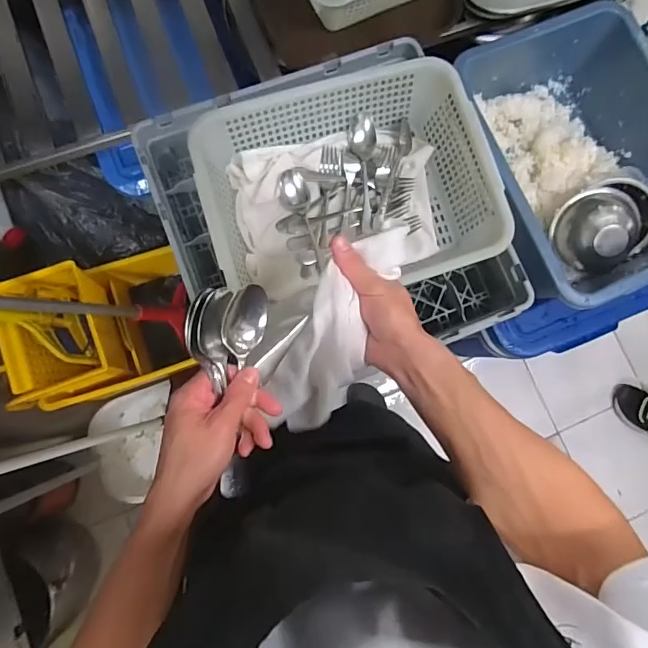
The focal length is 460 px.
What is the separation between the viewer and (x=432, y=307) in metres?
0.837

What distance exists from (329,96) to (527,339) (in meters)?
0.629

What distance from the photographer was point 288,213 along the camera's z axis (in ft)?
2.384

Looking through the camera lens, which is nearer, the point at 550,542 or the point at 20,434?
the point at 550,542

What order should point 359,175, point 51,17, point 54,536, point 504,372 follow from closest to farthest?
point 359,175 → point 51,17 → point 54,536 → point 504,372

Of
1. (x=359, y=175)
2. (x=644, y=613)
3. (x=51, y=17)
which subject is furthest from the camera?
(x=51, y=17)

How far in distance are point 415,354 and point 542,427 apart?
1206 mm

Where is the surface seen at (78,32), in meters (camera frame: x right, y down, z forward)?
(-0.480, -0.575, 0.896)

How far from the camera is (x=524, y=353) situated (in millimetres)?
971

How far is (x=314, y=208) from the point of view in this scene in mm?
720

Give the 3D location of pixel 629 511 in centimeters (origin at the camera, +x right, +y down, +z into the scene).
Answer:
(90.7, 55.1, 137.9)

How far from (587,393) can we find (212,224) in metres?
1.301

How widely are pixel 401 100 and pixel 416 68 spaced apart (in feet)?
0.158

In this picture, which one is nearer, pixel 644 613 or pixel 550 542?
pixel 644 613

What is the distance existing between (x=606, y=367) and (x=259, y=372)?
4.448 feet

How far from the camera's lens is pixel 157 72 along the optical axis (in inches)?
34.82

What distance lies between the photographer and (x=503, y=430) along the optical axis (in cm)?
39.6

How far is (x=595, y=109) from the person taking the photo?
0.967 metres

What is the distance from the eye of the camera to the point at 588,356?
1414 millimetres

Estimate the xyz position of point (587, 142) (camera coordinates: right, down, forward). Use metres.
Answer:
(0.570, -0.394, 0.961)

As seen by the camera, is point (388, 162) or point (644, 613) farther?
point (388, 162)

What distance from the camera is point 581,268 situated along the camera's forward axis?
0.916 m

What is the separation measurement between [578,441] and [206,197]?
1.342m
